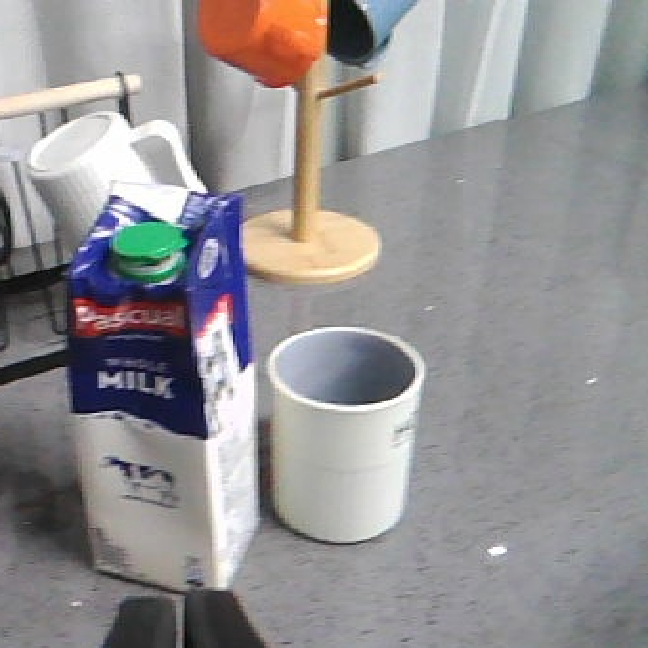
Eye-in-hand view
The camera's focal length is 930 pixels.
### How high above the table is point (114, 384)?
12.2 cm

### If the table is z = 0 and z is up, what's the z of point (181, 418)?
11.0 cm

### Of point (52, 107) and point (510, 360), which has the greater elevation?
point (52, 107)

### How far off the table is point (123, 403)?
11.2 cm

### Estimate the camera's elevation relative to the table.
36.3 cm

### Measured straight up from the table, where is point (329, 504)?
2.7 cm

